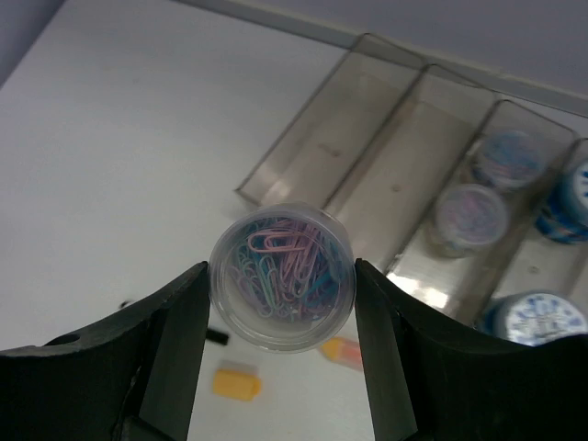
* **depth reading for point 425,276:** 36.2 cm
* **point 320,421 depth estimate:** 33.6 cm
* **sensor-to-point 1,169 distance:** 45.7 cm
* **farther of point 170,50 and point 415,94:** Point 170,50
* **point 349,160 range from camera:** 40.7 cm
* **point 115,148 depth (from camera):** 44.7 cm
